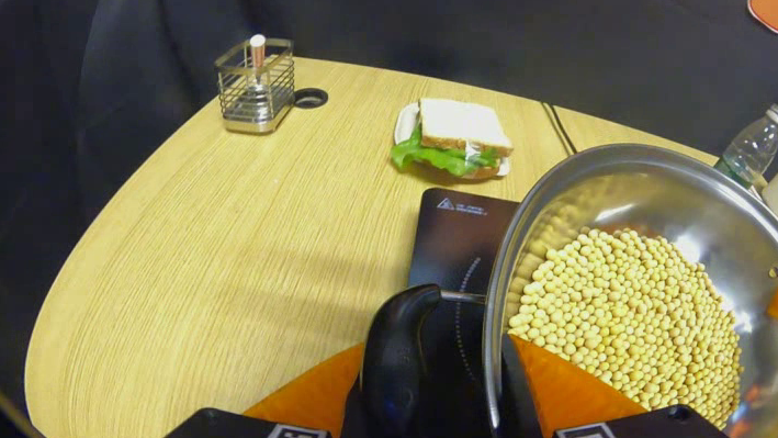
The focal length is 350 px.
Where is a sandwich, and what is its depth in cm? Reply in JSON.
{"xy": [449, 135], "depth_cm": 38.2}
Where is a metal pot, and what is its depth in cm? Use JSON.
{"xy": [639, 188], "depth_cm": 19.9}
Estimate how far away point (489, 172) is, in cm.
39.0
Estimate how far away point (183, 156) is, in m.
0.339
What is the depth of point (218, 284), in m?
0.240
